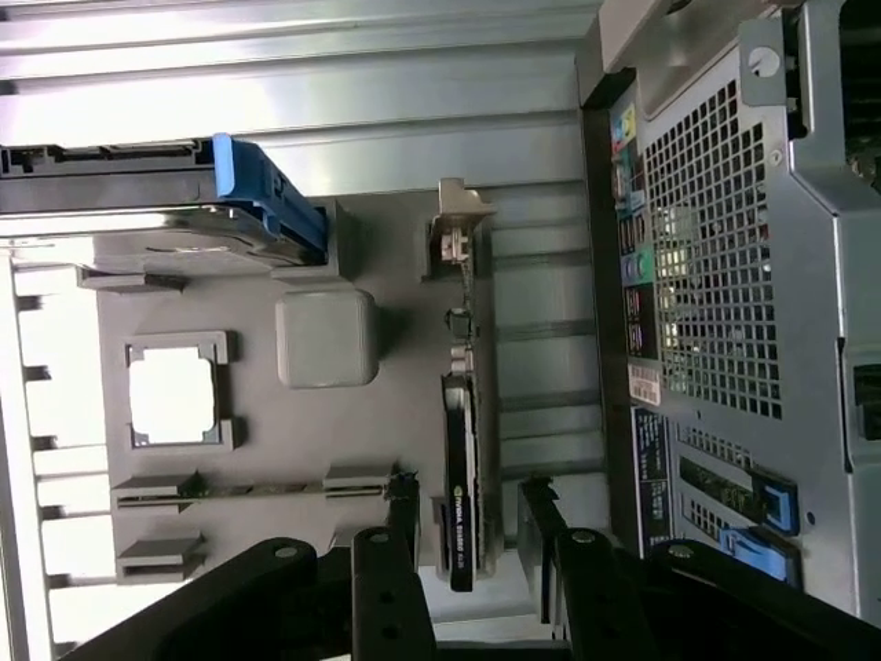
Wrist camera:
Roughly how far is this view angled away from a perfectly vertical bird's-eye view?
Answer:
1 deg
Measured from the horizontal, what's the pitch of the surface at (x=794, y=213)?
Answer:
89 deg
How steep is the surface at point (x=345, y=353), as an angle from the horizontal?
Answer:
2 deg
